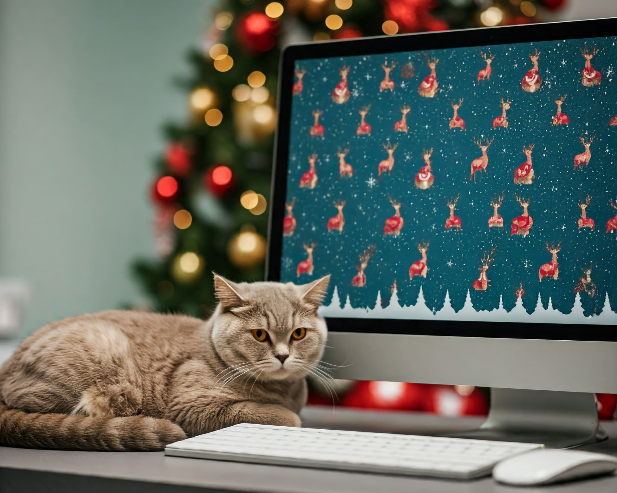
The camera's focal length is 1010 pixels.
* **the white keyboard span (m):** 0.3
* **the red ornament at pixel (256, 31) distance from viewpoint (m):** 1.7
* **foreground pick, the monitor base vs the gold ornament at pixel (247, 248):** monitor base
